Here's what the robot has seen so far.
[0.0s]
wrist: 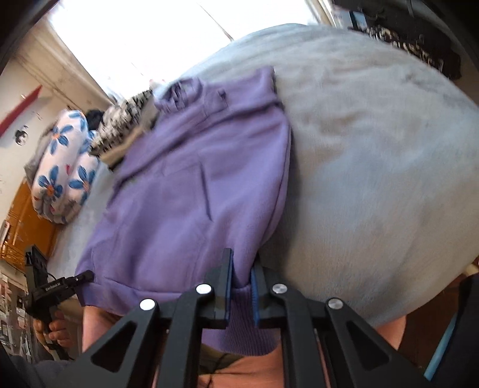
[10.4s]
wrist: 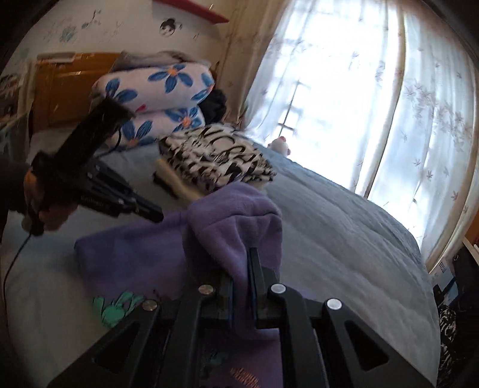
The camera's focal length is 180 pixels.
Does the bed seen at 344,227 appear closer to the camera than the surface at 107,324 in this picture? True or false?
false
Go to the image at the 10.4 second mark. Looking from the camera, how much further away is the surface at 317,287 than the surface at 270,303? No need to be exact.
Something like 275 mm.
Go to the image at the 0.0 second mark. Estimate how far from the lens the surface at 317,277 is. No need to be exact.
Around 137 mm.
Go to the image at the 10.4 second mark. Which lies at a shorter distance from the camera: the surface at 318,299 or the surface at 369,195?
Going with the surface at 318,299.
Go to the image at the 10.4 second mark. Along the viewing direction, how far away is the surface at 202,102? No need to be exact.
About 1026 mm.
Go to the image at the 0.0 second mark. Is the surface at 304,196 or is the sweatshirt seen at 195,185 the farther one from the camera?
My answer is the sweatshirt seen at 195,185.
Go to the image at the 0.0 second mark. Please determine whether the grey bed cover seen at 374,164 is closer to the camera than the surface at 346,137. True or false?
true
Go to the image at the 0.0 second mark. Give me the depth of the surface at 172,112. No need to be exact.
About 495 mm.
